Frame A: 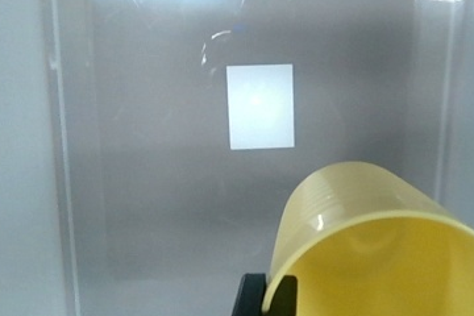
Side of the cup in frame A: right.
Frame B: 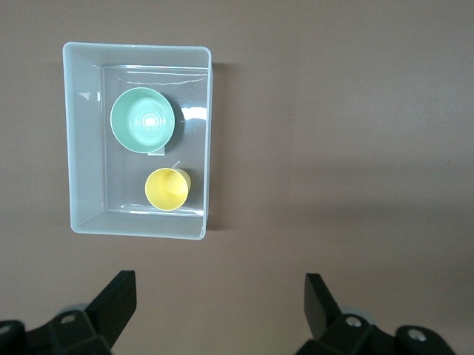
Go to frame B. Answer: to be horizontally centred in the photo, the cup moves right.
